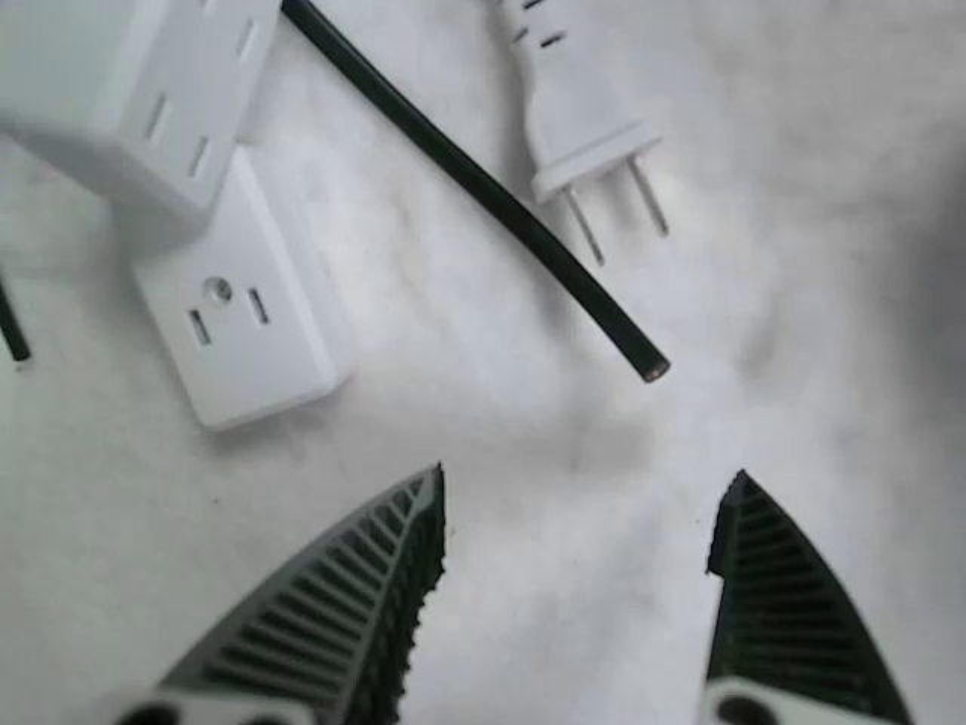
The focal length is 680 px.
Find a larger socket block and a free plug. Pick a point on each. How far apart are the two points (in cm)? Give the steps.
Larger socket block: pixel (129, 74), depth ≈ 9.2 cm
Free plug: pixel (581, 106), depth ≈ 12.1 cm
Offset across the image ≈ 6.5 cm
Depth offset = 12.1 − 9.2 = 2.9 cm
Straight-line distance = √(offset across the image² + depth offset²) = √(6.5² + 2.9²) = 7.1 cm
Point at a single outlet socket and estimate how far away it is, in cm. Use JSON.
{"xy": [240, 311], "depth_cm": 12.5}
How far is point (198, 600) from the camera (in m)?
0.162
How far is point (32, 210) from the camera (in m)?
0.149
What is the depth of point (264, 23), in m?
0.114
